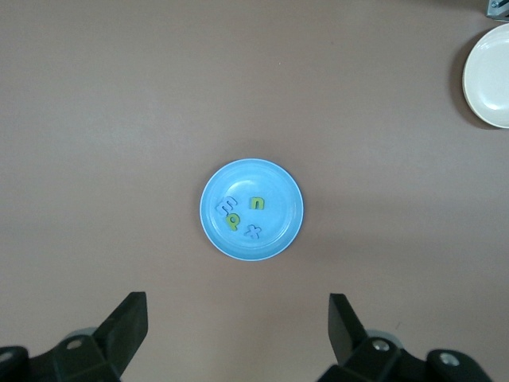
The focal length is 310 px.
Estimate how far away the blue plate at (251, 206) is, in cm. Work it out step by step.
True size ≈ 19.8 cm
Opposite edges: (215, 245), (287, 173)
Size in pixels = √((287 - 215)² + (245 - 173)²) = 102 px
Distance = focal length · true size / size in pixels = 310 · 19.8 / 102 = 60.2 cm
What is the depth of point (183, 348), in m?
0.64
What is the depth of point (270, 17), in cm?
59.0
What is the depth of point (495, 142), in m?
0.63
